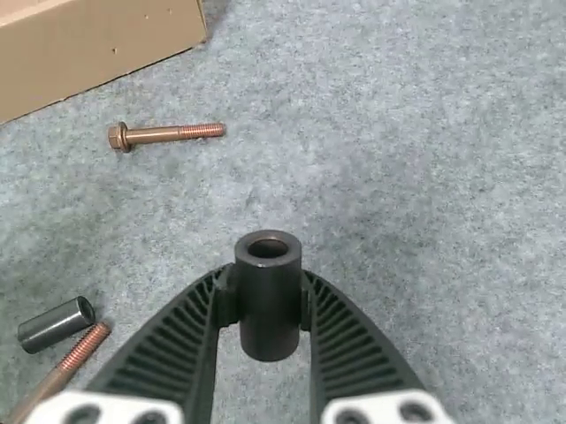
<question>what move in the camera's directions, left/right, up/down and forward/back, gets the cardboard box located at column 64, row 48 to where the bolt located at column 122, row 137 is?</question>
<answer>40mm to the right; 60mm down; 1mm back.</answer>
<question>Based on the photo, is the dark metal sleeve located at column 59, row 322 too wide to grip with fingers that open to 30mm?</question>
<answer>No.</answer>
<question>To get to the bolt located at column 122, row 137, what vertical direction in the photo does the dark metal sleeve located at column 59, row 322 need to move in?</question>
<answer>Up.</answer>
